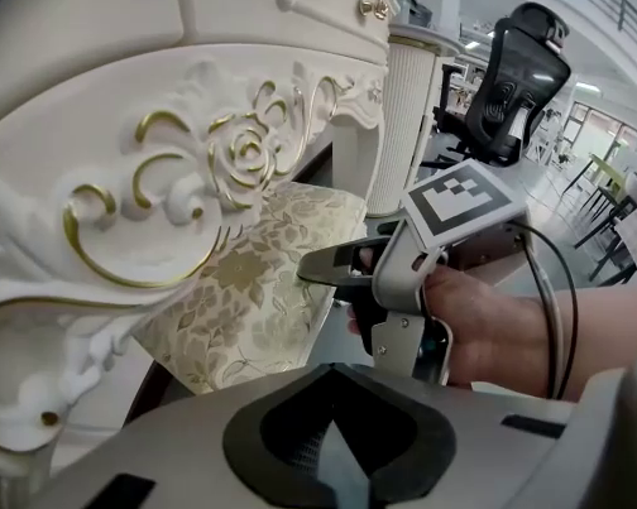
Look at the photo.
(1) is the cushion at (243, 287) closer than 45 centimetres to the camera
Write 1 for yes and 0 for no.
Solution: 1
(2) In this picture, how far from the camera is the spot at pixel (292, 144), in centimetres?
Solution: The camera is 11.2 centimetres from the spot at pixel (292, 144).
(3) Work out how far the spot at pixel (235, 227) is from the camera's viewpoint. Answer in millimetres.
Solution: It's roughly 88 millimetres from the lens.
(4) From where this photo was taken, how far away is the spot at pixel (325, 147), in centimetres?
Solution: The depth is 124.5 centimetres.
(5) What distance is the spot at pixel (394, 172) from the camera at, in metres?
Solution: I'd estimate 0.725 metres.
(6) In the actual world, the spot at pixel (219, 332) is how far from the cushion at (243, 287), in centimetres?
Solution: Best guess: 5.1 centimetres.
